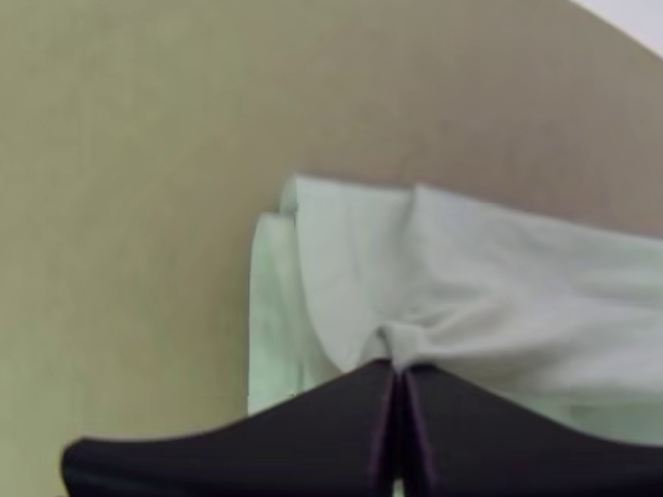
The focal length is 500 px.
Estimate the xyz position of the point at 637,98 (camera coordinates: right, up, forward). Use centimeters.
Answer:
(23.7, 11.9, 32.6)

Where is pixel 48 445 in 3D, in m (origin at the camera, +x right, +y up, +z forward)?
(-0.105, -0.071, 0.149)

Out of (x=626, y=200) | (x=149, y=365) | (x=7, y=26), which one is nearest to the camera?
(x=149, y=365)

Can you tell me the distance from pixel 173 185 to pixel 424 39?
16.6 cm

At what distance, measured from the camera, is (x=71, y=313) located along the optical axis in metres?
0.17

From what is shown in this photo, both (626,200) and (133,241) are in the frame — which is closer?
(133,241)

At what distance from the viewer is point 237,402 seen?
0.18 m

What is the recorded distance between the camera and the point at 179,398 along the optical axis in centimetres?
17.1

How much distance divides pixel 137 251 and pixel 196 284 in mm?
27

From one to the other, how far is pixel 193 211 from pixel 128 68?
0.256 feet

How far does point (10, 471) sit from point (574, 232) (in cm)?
28.4

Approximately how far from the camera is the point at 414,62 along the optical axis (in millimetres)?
258

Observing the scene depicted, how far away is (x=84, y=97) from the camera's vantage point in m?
0.20

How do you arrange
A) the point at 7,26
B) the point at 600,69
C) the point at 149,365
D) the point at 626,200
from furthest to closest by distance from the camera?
the point at 600,69 > the point at 626,200 > the point at 7,26 > the point at 149,365

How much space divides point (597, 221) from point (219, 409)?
22.7 centimetres

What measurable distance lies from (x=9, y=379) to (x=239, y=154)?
0.13 metres

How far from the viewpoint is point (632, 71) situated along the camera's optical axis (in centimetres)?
33.9

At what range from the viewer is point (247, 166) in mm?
208

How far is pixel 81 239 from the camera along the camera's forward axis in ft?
0.58

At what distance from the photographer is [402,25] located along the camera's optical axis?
0.873 feet

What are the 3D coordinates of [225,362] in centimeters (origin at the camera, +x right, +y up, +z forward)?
(-4.0, -4.2, 18.0)

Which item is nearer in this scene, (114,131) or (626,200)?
(114,131)

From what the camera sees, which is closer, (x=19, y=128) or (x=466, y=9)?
(x=19, y=128)
